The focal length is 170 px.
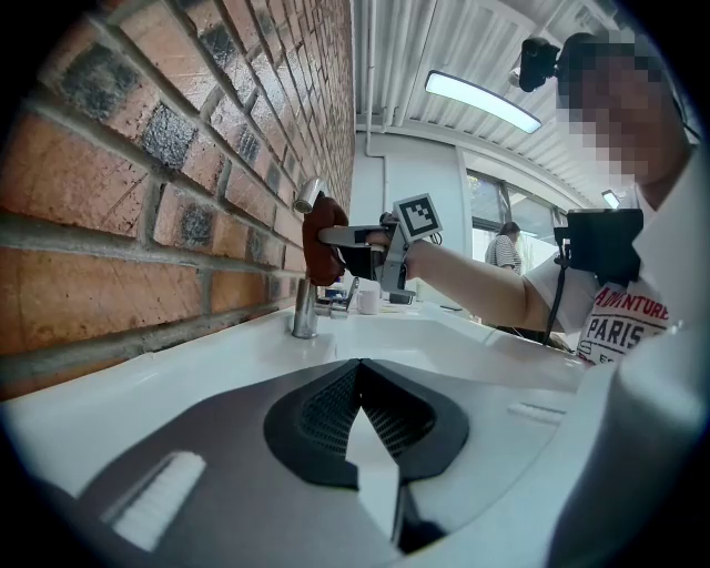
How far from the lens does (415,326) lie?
1.697ft

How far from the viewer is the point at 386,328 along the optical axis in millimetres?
498

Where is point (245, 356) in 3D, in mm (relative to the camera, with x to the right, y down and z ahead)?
(-129, 86, 165)

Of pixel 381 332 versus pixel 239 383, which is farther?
pixel 381 332

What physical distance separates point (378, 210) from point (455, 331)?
153.9 centimetres

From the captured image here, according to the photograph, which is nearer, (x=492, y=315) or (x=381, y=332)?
(x=492, y=315)

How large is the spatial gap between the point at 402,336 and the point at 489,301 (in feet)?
1.110

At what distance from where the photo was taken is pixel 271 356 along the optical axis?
0.195 meters

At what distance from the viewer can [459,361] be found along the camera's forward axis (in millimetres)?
358

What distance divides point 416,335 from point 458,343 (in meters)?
0.148

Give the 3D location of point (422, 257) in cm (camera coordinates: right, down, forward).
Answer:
(10.0, -3.8, 24.5)

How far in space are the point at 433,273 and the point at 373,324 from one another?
28.5 centimetres

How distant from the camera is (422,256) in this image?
9.62 inches

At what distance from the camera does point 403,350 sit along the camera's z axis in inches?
19.63

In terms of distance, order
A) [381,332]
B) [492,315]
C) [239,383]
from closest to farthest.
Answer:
1. [239,383]
2. [492,315]
3. [381,332]

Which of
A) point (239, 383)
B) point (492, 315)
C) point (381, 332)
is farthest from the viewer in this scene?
point (381, 332)

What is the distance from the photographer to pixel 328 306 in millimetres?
290

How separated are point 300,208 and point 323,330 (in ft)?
0.792

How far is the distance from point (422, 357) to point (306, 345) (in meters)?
0.368

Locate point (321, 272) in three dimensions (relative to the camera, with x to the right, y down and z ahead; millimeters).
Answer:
(-52, -15, 246)

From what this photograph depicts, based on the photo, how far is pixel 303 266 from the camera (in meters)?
0.447

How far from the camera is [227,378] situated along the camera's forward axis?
123mm
